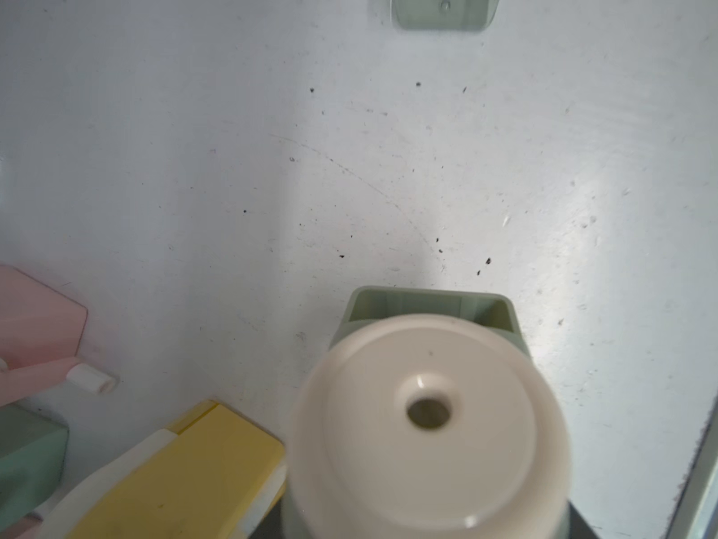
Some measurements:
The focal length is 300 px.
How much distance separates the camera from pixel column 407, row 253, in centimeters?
Depth: 17.4 cm.
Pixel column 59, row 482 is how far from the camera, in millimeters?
239 mm, roughly.
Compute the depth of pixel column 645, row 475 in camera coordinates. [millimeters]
About 160 mm.
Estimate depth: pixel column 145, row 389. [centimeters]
I'd say 21.7 cm.
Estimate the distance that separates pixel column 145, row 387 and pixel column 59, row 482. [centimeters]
Looks like 10.2 cm.
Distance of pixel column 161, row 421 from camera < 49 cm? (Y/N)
Y
